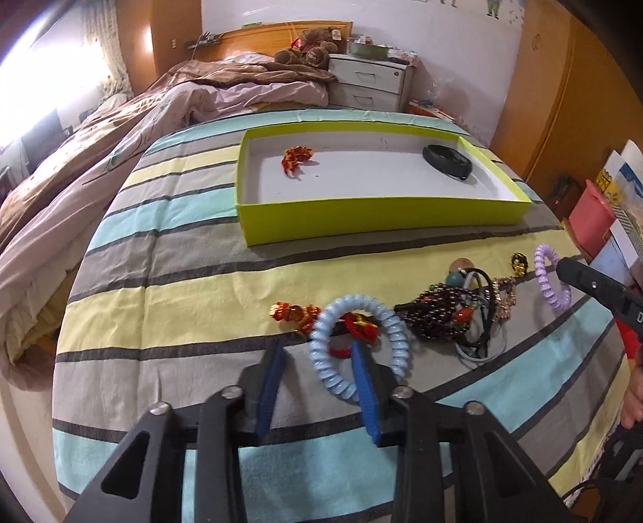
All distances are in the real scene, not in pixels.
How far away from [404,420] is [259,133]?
0.901ft

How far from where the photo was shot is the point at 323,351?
0.119 meters

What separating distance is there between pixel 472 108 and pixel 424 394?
176.1cm

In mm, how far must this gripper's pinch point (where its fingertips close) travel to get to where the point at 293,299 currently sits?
31

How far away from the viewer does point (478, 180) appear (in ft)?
0.804

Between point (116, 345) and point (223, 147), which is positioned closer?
point (116, 345)

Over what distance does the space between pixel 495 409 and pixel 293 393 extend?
0.388 ft

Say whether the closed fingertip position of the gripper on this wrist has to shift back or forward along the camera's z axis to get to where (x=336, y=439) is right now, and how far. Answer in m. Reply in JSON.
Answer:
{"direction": "back", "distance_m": 0.032}

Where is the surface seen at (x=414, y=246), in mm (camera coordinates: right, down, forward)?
(71, -26, 173)

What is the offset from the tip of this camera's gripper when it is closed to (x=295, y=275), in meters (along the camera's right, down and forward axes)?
(-0.014, -0.038, 0.021)

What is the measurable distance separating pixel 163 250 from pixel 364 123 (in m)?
0.247

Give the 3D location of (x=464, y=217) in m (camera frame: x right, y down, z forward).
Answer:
(0.122, -0.054, 0.176)

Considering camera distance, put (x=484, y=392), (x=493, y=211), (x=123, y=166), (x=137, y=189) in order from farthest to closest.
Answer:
(x=123, y=166) > (x=137, y=189) > (x=493, y=211) > (x=484, y=392)

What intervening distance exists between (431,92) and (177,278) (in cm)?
165.9

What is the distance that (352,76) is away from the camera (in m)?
0.915

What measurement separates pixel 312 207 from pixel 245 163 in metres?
0.101

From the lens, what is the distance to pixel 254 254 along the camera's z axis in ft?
0.525

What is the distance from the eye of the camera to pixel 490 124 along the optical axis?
3.512ft

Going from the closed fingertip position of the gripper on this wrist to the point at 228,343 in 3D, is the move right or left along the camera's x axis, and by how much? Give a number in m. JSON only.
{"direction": "left", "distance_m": 0.049}

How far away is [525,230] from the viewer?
7.85 inches

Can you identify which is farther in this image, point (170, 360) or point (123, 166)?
point (123, 166)

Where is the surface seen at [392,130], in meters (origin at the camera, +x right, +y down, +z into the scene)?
(0.089, -0.184, 0.250)

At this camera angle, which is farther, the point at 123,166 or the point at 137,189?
the point at 123,166

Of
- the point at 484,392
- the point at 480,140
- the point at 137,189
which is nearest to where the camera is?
the point at 484,392

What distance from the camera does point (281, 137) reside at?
23.6 cm

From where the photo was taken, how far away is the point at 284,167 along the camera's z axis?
21.9 cm

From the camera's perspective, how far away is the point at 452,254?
17.1 cm
